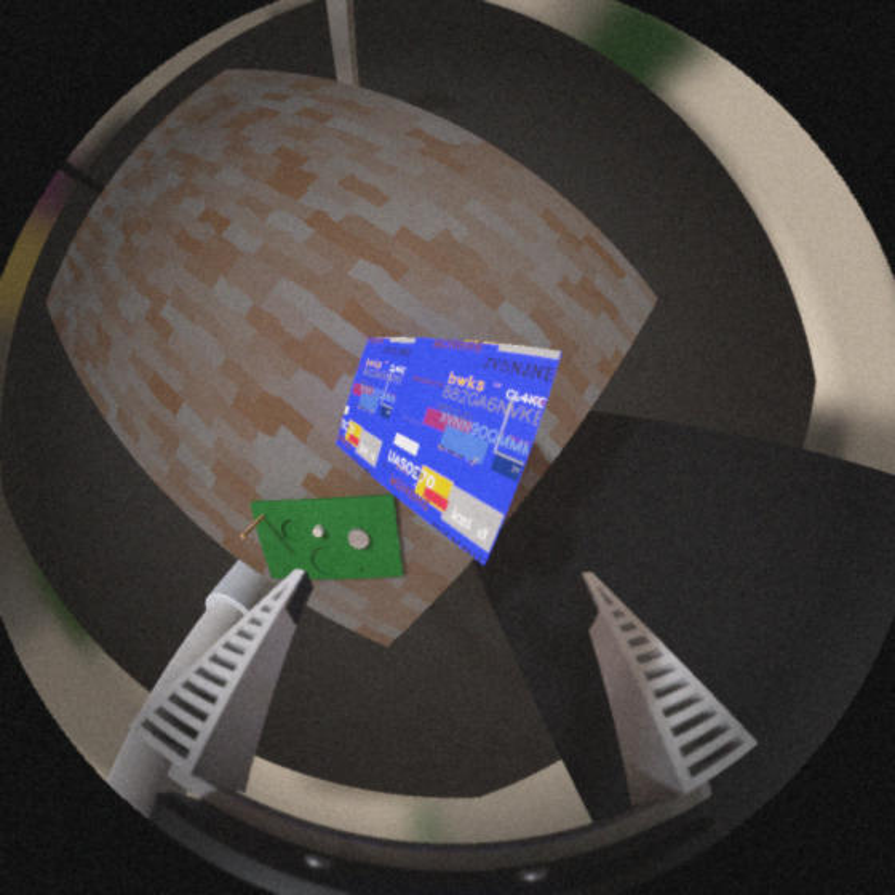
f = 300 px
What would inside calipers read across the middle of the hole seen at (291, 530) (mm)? 27
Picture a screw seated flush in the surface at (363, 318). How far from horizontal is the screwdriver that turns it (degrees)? 90
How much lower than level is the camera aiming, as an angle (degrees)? 77
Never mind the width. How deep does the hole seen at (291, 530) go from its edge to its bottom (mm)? 4
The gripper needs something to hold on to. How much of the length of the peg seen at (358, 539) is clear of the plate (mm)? 7
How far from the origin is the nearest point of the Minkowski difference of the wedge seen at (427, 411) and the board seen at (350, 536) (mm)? 34
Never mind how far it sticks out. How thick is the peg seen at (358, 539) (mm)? 23
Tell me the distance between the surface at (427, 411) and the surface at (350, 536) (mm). 183
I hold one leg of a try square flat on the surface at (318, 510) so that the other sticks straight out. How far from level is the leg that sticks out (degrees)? 90
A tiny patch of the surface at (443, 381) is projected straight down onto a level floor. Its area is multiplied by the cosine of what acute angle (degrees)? 56
